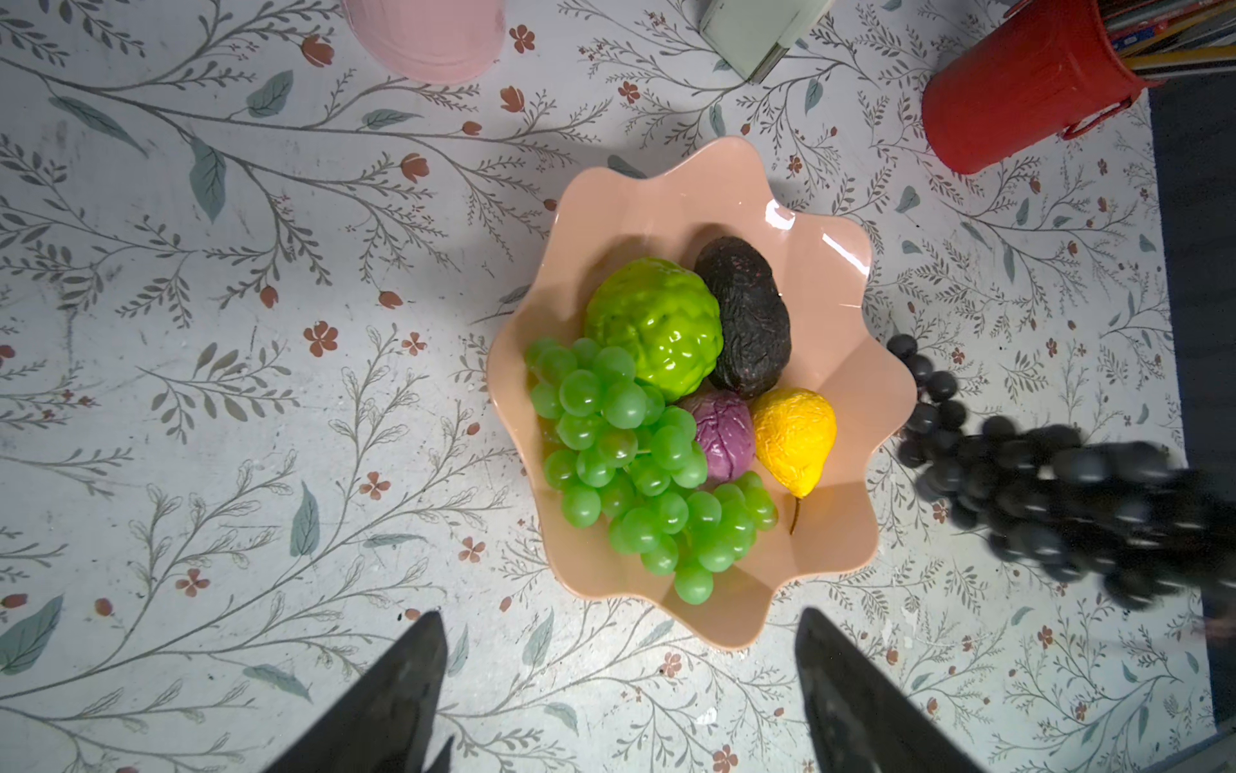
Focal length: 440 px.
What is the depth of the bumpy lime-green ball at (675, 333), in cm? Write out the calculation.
Actual span: about 7.0 cm
Opposite edges: (609, 278), (714, 366)
Apparent span = sqrt((714 - 609)^2 + (366 - 278)^2) = 137 px
Depth = focal length * actual span / apparent span = 440 * 7.0 / 137 = 22.5 cm
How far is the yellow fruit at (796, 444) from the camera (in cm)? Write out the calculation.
Actual span: about 6.3 cm
Opposite edges: (790, 388), (802, 497)
Apparent span = sqrt((802 - 790)^2 + (497 - 388)^2) = 110 px
Depth = focal length * actual span / apparent span = 440 * 6.3 / 110 = 25.2 cm
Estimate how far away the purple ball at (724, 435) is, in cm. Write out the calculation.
Actual span: about 4.6 cm
Opposite edges: (708, 393), (740, 475)
Apparent span = sqrt((740 - 708)^2 + (475 - 393)^2) = 88 px
Depth = focal length * actual span / apparent span = 440 * 4.6 / 88 = 23.0 cm
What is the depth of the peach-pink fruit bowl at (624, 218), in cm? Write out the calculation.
Actual span: about 23.4 cm
Opposite edges: (636, 179), (770, 606)
Apparent span = sqrt((770 - 636)^2 + (606 - 179)^2) = 448 px
Depth = focal length * actual span / apparent span = 440 * 23.4 / 448 = 23.0 cm
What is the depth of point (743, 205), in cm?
26.5
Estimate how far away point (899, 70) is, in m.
0.380
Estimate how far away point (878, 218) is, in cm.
36.1
